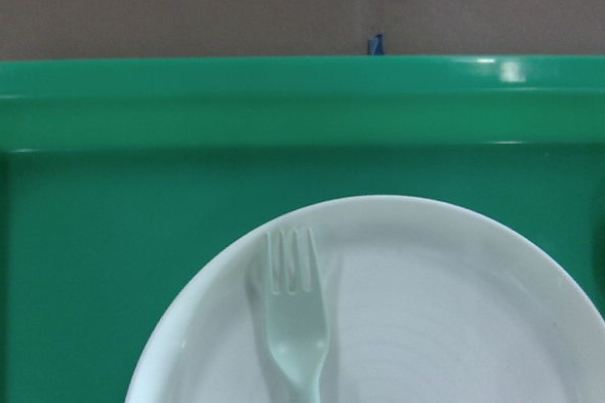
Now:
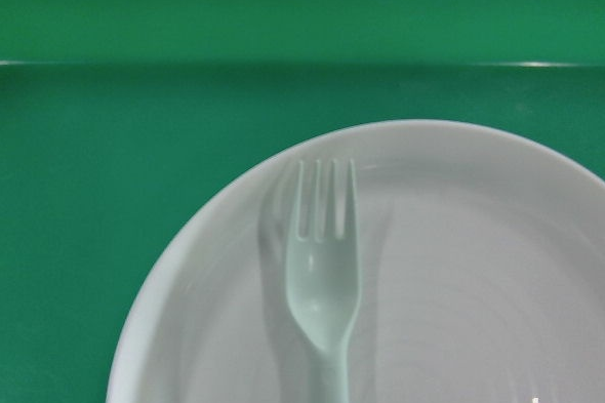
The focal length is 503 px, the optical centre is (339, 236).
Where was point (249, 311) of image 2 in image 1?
[240, 343]
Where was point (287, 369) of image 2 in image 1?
[275, 397]
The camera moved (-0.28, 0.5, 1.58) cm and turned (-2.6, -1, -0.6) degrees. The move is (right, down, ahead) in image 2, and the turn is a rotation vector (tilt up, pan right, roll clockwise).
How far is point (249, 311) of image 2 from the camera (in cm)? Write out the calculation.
In image 1: (240, 343)
Lens distortion: small
Corrected for the turn = (240, 343) rotated by (2.6, 1, 0.6) degrees = (249, 318)
Disparity in y = 318 - 311 = 7 px, too small to triangulate
Depth ≈ 15.9 cm
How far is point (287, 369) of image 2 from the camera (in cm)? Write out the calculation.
In image 1: (275, 397)
Lens distortion: small
Corrected for the turn = (275, 397) rotated by (2.6, 1, 0.6) degrees = (283, 371)
Disparity in x = 283 - 287 = -4 px, too small to triangulate
Depth ≈ 15.6 cm
